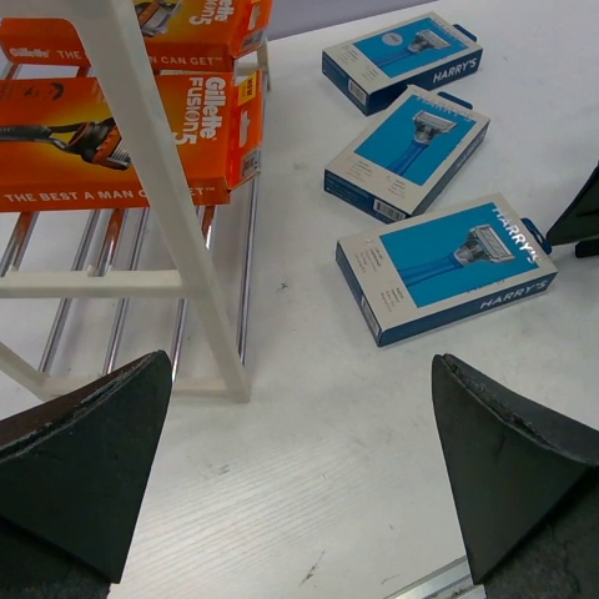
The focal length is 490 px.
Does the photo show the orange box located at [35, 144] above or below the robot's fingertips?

Above

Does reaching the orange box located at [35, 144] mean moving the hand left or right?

Left

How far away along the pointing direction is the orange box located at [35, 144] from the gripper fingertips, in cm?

Approx. 18.6 cm

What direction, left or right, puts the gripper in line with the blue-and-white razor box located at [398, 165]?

Right

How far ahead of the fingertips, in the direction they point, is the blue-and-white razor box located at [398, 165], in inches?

Approx. 15.3 in

